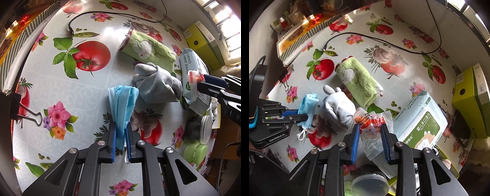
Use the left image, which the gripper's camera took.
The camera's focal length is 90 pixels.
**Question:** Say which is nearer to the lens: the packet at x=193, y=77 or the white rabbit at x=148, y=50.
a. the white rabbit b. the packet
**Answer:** b

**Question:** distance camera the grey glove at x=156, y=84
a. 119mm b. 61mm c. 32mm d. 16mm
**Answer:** a

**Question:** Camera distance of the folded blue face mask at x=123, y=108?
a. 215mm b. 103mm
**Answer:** b

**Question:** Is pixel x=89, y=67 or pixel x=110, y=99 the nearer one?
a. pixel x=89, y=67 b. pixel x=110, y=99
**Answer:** b

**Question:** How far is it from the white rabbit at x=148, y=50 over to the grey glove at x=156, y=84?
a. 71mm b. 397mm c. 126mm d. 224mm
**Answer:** a

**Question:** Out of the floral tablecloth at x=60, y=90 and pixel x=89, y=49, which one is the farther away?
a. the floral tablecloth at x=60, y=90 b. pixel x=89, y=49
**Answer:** b

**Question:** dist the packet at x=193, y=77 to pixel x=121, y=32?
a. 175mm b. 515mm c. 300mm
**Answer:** a

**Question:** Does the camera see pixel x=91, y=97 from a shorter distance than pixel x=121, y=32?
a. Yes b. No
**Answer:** a

